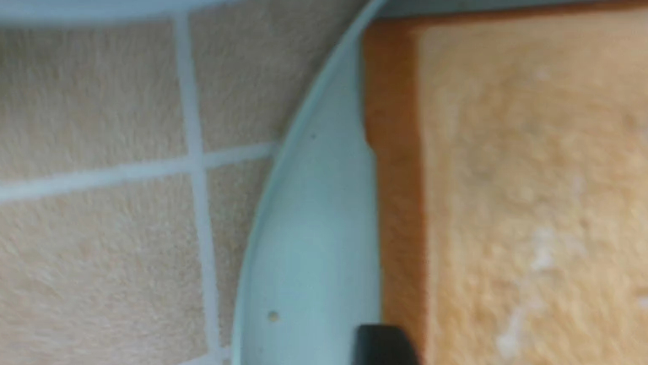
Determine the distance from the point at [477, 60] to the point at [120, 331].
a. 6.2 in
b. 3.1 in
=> b
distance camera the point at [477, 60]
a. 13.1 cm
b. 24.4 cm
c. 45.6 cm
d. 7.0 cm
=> a
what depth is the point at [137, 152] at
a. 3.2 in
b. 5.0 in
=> b
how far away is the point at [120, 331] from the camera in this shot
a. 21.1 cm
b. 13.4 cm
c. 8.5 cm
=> b
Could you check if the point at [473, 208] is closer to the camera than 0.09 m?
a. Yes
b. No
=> b
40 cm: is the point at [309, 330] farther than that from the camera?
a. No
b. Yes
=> a
